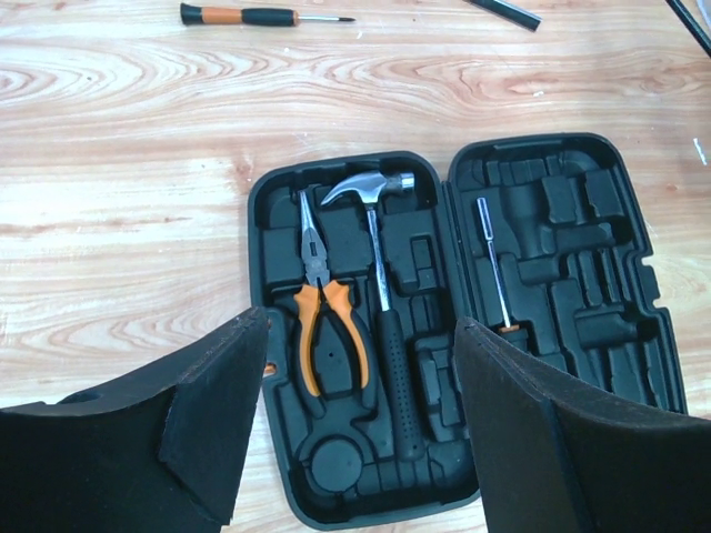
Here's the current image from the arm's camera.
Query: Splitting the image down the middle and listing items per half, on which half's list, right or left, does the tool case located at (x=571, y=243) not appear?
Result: left
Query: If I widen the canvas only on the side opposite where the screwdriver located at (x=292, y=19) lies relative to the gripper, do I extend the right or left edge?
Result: right
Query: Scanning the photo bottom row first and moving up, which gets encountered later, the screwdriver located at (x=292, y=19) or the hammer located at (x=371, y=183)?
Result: the screwdriver
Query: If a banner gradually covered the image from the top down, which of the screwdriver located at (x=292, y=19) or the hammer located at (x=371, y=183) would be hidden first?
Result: the screwdriver
